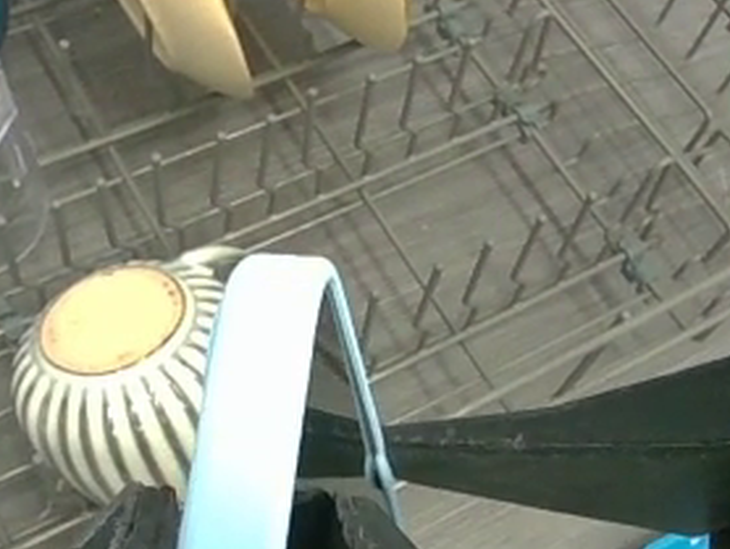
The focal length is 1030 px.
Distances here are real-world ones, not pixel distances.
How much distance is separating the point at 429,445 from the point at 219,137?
0.410 meters

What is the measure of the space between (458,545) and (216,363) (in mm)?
414

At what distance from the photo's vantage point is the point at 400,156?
61.1cm

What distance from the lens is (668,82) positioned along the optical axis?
678 millimetres

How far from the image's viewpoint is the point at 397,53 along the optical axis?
0.650 m

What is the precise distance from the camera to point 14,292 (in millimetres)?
507

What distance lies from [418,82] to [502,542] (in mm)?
283

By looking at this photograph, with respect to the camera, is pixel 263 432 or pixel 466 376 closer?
pixel 263 432

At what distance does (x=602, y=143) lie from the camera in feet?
2.108

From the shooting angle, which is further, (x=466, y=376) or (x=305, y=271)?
(x=466, y=376)

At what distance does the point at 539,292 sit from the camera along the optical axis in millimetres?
561

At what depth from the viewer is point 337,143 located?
1.993 feet

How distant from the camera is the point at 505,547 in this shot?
0.509 metres

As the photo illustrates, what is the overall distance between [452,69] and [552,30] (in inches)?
2.99

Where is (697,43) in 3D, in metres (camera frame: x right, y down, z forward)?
(0.206, -0.143, 0.683)

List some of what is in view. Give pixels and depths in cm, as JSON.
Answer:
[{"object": "striped bowl", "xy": [122, 363], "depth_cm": 37.4}]

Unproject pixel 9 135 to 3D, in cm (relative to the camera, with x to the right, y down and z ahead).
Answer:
(-15.3, -6.0, 43.9)

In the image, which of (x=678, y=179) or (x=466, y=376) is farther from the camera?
(x=678, y=179)
